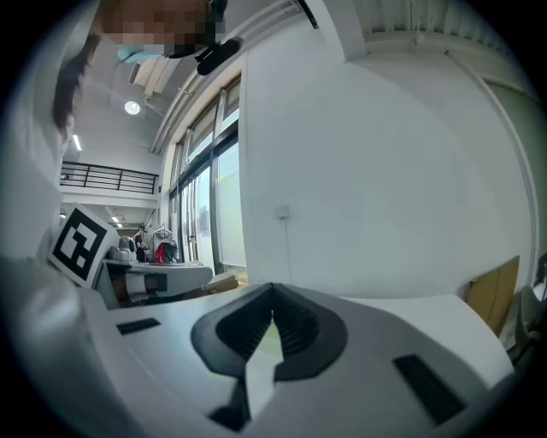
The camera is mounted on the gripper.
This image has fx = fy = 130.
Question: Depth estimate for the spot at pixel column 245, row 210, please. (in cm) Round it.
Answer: ~101 centimeters.

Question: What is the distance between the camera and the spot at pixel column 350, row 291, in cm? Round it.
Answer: ~58 centimeters.

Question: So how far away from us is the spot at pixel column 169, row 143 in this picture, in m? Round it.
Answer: ~3.49 meters.

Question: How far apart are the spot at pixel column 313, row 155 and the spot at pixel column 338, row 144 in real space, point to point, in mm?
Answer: ~168 millimeters.

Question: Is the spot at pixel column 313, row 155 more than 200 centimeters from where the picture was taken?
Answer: No.

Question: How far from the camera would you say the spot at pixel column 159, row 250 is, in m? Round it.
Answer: ~2.13 meters.

